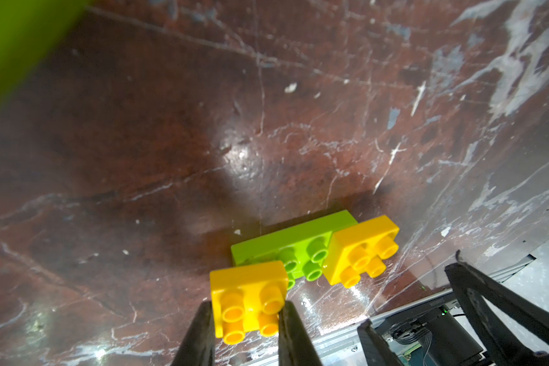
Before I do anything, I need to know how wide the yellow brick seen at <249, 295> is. 2.8 centimeters
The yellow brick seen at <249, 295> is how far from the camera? 8.6 centimeters
